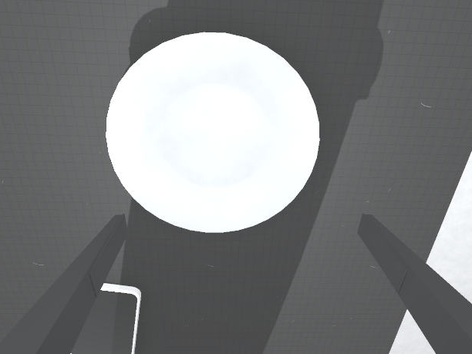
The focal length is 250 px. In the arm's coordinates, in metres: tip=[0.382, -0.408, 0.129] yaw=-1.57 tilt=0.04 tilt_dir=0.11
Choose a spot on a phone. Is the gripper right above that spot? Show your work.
Phone: pixel (111, 322)
Going straight down, the gripper lands at: (236, 142)
Offset right in the image ~ -0.131 m
Offset up in the image ~ -0.211 m
Image right, in the arm's axes = (cos(yaw), sin(yaw)) = (cos(-1.57), sin(-1.57)) = (0.001, -1.000)
Image up, in the arm's axes = (-sin(yaw), cos(yaw)) = (1.000, 0.001)
Move = offset right * image right + offset up * image up = -0.131 * (0.001, -1.000) + (-0.211) * (1.000, 0.001) = (-0.211, 0.131) m
New position = tip + move = (0.382, -0.408) + (-0.211, 0.131) = (0.171, -0.277) m
Length of the move = sqrt((-0.211)**2 + 0.131**2) = 0.248 m
Lined up (within 0.02 m)? 0.248 >= 0.02, so no
